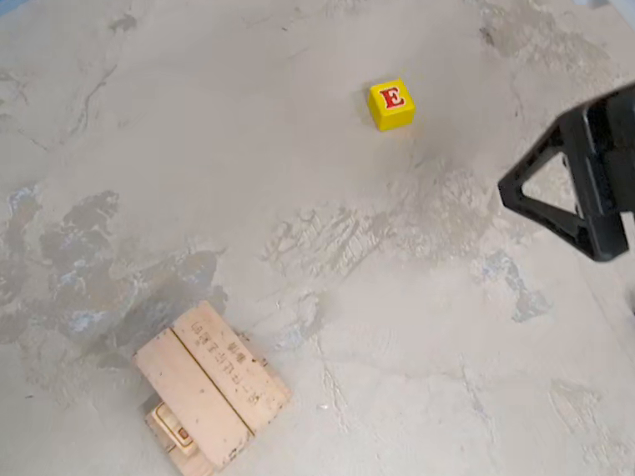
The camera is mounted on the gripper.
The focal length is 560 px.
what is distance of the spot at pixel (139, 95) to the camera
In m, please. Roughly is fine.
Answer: 0.46 meters
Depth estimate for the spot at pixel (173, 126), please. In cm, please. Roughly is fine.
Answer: 45 centimeters
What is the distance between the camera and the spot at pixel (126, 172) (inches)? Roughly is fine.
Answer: 17 inches
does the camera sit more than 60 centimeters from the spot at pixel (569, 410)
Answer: no
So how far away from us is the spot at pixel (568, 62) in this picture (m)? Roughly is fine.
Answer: 0.49 meters
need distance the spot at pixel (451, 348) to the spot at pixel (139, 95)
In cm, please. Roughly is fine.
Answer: 30 centimeters
